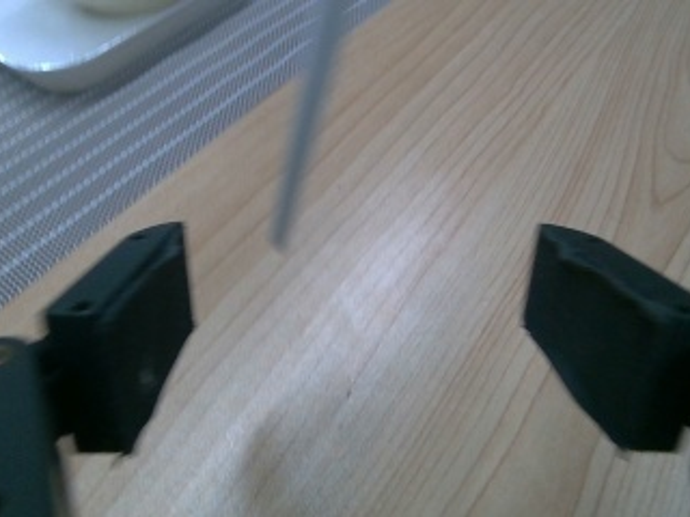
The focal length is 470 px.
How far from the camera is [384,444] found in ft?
0.443

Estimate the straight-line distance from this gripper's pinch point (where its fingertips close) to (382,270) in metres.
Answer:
0.056

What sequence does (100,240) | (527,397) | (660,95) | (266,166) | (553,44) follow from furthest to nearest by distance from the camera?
(553,44) → (660,95) → (266,166) → (100,240) → (527,397)

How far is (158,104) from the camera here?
0.221 m

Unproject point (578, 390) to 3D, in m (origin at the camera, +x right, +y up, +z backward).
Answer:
(0.043, -0.024, -0.087)

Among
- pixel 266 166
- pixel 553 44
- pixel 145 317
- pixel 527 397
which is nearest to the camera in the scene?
pixel 145 317

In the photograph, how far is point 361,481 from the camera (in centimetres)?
13.0

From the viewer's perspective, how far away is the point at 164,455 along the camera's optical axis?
13.3 centimetres

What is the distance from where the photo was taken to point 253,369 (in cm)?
14.8

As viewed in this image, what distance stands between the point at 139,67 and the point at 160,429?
7.41 inches

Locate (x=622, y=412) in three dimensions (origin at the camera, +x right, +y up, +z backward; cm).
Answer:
(4.4, -2.5, -7.6)

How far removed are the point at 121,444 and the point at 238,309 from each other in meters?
0.087

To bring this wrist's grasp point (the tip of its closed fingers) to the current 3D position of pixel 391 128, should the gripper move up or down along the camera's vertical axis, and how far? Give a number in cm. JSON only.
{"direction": "up", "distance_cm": 6.0}

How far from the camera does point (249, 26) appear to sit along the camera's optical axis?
259mm

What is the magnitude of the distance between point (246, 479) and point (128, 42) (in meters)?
0.207

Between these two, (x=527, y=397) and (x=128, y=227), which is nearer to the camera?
(x=527, y=397)

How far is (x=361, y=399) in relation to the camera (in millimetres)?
142

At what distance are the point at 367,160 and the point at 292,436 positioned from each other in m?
0.115

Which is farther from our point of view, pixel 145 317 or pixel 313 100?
pixel 313 100

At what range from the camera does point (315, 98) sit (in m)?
0.223

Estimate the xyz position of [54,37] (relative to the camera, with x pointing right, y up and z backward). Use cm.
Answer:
(-16.1, 12.3, -25.3)

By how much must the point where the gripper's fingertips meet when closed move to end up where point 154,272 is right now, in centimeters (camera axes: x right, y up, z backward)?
(-4.1, -0.1, 2.8)

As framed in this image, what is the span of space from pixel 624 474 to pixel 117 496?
0.140 metres

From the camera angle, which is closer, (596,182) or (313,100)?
(596,182)

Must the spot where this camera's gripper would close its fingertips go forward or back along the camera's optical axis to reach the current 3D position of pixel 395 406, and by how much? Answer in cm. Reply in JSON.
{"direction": "forward", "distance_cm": 2.9}

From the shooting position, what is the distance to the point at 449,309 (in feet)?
0.522

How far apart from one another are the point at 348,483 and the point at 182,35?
24.1 cm
